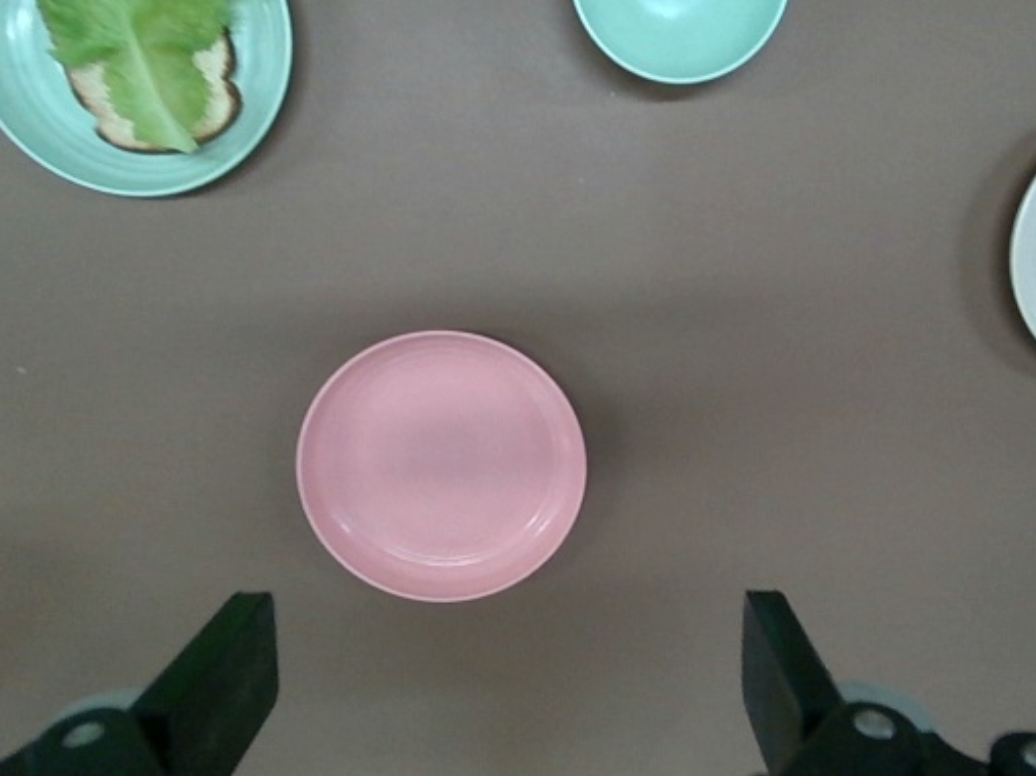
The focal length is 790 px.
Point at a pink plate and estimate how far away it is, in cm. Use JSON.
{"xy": [440, 464], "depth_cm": 56.8}
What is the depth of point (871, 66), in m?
0.537
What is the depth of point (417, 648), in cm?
59.5
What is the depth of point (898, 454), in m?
0.588
